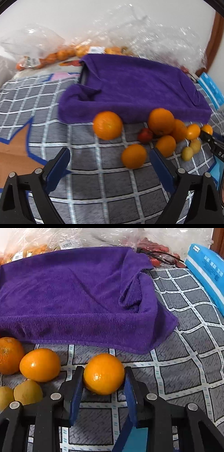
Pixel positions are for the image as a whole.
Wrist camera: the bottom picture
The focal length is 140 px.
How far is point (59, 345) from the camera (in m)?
0.144
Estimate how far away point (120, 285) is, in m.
0.196
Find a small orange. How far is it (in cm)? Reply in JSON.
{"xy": [104, 374], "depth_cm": 9.8}
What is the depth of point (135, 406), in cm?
6.9
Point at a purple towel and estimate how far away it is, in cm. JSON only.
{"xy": [70, 299], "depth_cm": 18.8}
